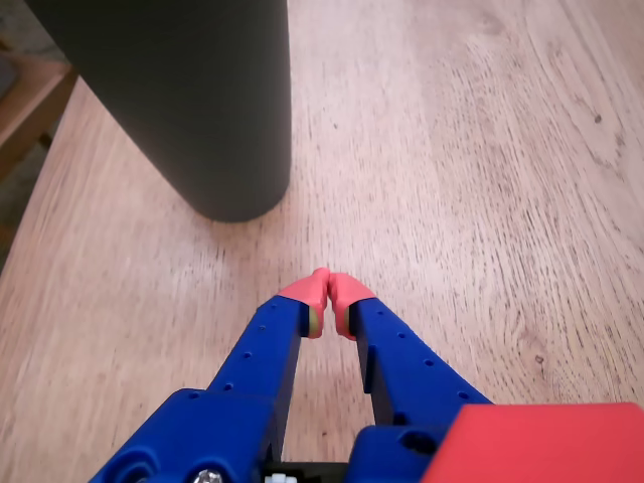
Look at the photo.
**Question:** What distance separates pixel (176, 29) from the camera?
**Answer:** About 0.168 meters from the camera.

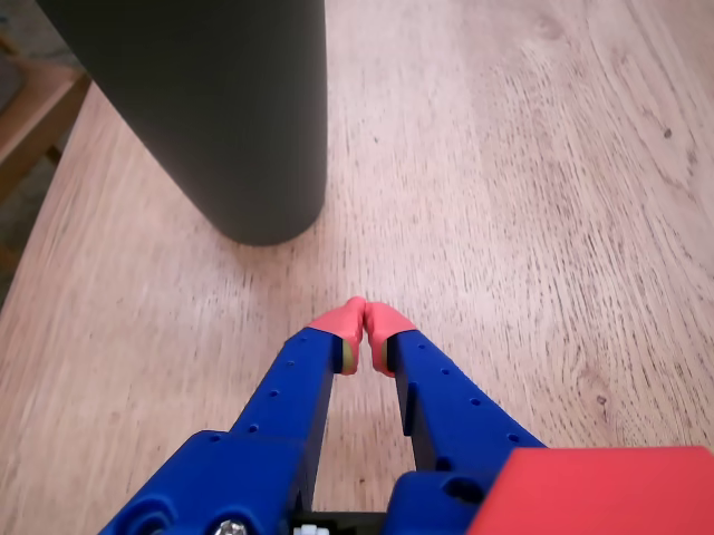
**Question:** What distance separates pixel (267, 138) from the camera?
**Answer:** About 0.230 meters from the camera.

